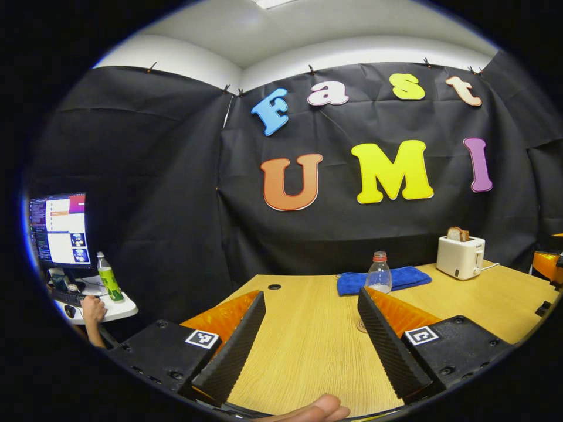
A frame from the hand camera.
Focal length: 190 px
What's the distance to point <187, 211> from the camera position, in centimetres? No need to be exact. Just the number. 75
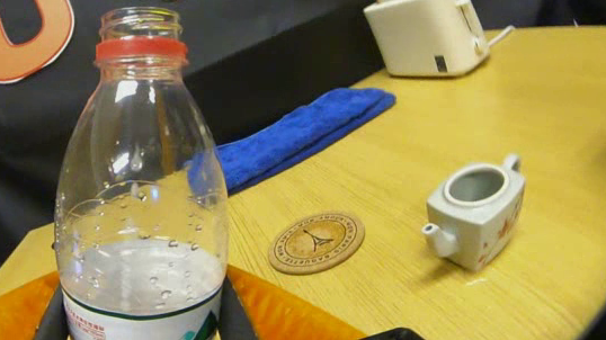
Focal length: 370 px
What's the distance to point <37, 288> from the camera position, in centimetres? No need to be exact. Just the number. 10
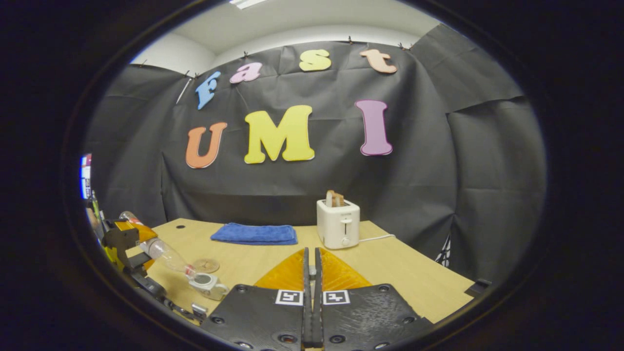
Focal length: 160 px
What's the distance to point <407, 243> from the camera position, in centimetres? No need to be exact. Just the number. 62
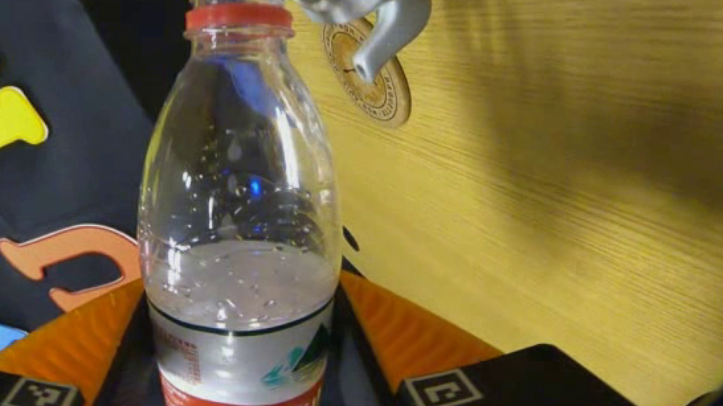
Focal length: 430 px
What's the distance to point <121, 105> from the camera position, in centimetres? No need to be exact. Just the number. 49
